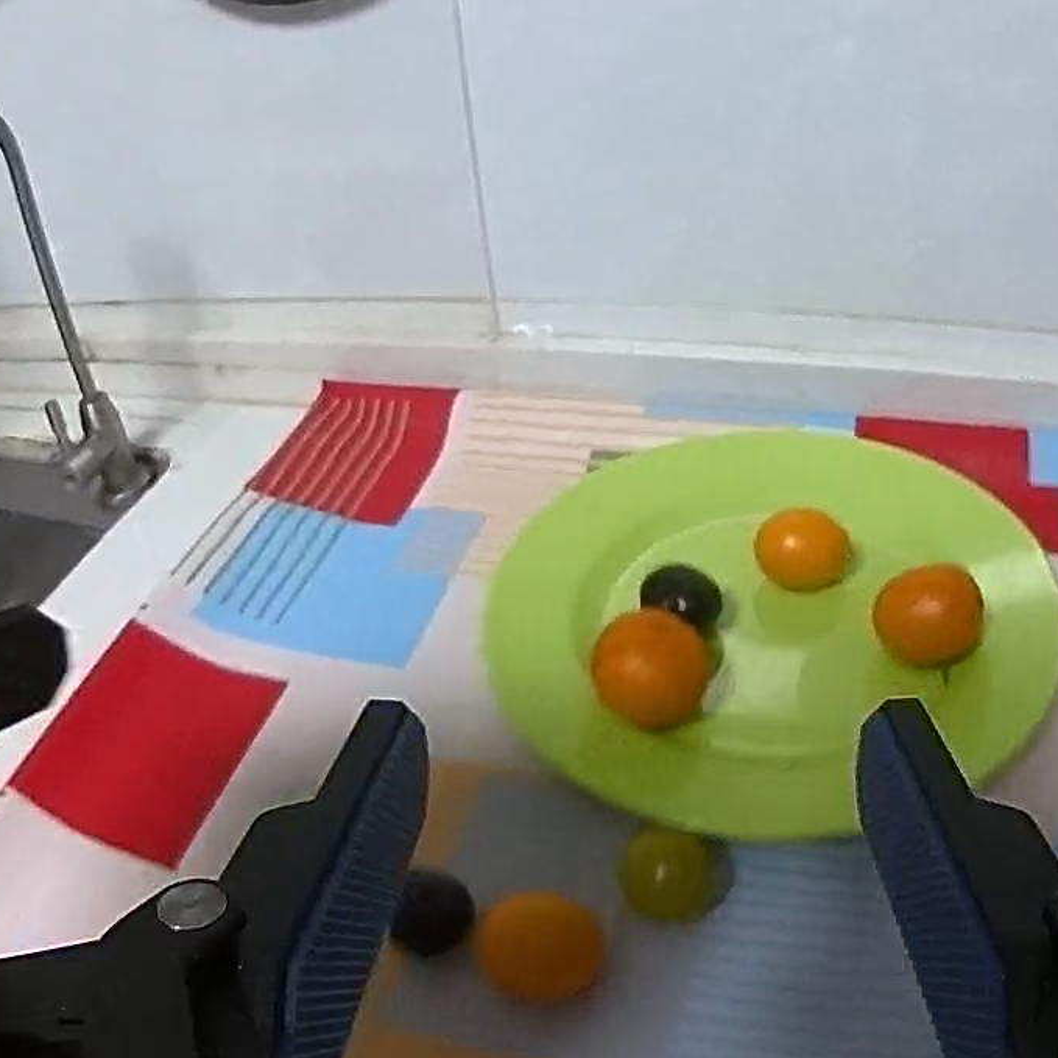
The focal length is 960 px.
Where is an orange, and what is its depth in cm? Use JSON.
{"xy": [926, 616], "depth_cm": 31.5}
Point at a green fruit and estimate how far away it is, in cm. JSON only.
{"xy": [667, 870], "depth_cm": 25.3}
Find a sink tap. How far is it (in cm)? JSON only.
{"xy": [103, 461], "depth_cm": 47.5}
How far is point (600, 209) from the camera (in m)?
0.45
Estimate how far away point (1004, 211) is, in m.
0.40
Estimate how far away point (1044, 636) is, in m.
0.32
